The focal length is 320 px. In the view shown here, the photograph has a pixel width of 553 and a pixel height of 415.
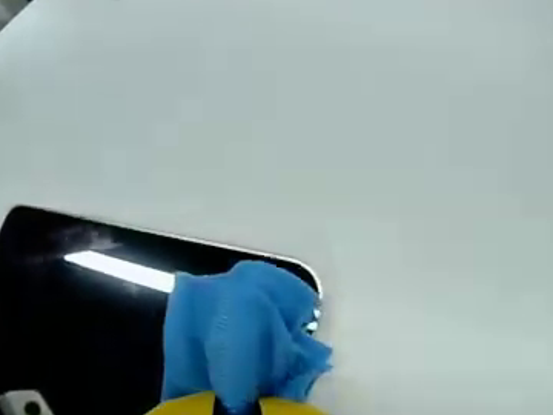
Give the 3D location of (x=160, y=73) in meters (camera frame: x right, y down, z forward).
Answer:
(-0.089, -0.112, 0.236)

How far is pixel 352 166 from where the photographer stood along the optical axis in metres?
0.175

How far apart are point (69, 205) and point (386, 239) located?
193 mm

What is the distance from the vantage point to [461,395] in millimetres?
116

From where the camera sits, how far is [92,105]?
0.232 m

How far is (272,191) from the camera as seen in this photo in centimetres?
17.2

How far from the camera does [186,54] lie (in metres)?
0.245

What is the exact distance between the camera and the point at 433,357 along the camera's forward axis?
0.413ft

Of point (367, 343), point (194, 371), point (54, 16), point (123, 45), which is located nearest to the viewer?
point (194, 371)

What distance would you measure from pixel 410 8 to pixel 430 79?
0.119m

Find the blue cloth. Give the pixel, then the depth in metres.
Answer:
(240, 332), 0.102 metres

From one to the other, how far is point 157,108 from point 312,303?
0.572ft

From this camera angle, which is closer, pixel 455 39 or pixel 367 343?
pixel 367 343

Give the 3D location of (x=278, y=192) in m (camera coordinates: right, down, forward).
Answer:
(0.001, -0.008, 0.172)

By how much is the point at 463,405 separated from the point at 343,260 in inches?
3.72

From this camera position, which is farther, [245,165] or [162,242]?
[245,165]

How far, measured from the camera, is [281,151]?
18.4cm

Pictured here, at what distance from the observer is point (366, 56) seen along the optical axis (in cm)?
22.2
